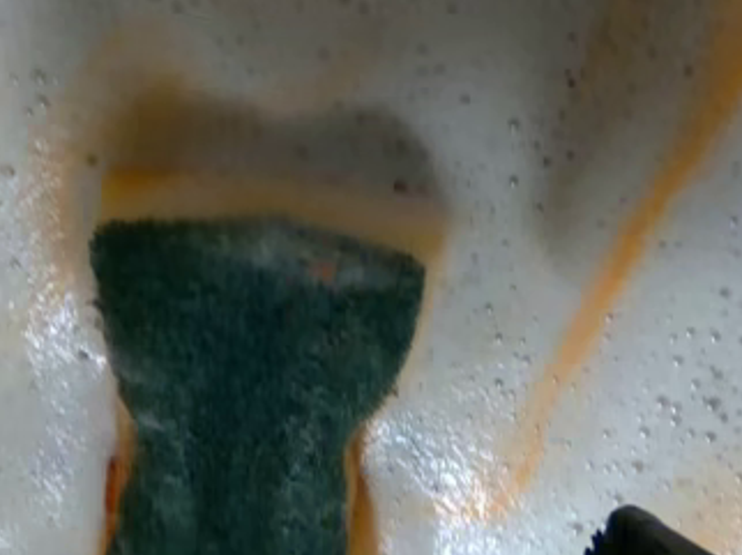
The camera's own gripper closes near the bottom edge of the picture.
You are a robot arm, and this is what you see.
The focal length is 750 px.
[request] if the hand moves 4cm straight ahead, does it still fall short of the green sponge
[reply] No
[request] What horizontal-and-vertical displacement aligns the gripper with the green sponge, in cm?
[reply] 0.4cm to the left and 1.9cm up
